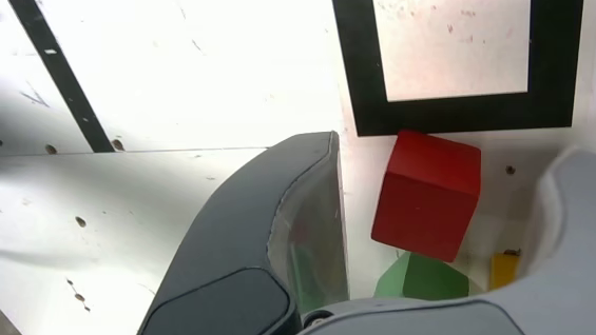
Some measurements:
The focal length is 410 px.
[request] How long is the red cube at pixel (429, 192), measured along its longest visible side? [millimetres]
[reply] about 54 millimetres
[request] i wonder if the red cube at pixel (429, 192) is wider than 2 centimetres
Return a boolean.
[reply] true
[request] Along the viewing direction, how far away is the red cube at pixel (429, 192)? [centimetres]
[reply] about 16.9 centimetres
